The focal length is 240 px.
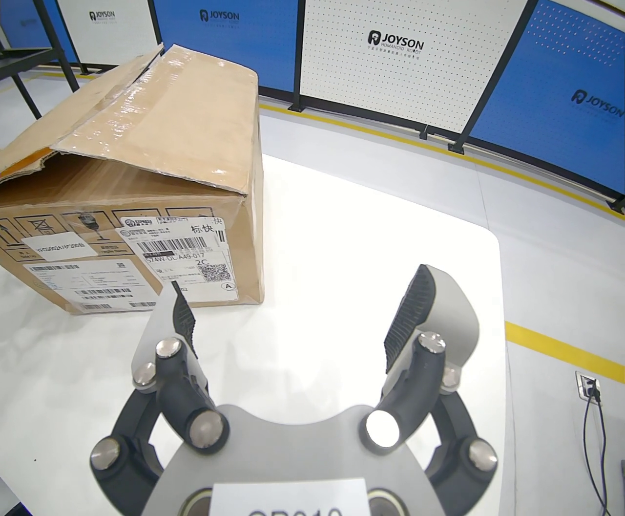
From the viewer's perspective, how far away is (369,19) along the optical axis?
5.231 ft

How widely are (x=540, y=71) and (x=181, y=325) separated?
2.570m

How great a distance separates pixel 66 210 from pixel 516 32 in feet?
8.214

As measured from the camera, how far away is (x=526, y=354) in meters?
0.931

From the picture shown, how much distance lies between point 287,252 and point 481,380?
0.938 ft

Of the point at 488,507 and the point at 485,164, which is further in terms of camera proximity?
the point at 485,164

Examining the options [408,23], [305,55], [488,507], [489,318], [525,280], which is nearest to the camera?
[488,507]

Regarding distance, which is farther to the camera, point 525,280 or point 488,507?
point 525,280

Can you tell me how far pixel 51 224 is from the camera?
165 millimetres

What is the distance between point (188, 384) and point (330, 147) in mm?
1943

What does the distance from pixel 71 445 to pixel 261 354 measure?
7.53 inches

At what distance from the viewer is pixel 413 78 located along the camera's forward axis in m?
1.766

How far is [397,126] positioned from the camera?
6.812 feet

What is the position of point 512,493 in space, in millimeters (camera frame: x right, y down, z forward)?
(641, 705, 639)

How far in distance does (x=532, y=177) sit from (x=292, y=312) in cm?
254.1

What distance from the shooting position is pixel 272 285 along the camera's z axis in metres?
0.314

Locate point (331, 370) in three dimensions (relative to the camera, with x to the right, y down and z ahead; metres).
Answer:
(0.029, 0.120, 0.258)

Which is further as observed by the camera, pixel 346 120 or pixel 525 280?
pixel 346 120

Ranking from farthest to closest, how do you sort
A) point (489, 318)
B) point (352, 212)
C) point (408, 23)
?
point (408, 23) > point (352, 212) > point (489, 318)

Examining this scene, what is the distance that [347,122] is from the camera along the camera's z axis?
2.063 meters

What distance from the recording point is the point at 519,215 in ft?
4.841

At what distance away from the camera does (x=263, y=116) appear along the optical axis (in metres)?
2.028

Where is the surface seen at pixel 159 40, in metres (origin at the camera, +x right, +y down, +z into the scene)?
(-1.461, -2.238, 2.150)
